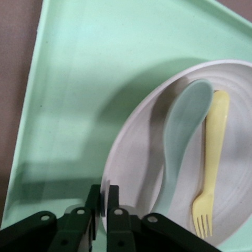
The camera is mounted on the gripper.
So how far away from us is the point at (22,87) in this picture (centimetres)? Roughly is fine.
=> 13 cm from the camera.
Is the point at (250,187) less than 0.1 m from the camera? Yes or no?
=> no
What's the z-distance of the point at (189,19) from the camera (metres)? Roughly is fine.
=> Close to 0.16 m.
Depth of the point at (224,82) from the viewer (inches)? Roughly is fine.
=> I'd estimate 7 in.
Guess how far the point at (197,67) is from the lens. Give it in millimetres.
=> The camera is 155 mm from the point at (197,67).
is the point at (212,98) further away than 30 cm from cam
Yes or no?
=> no
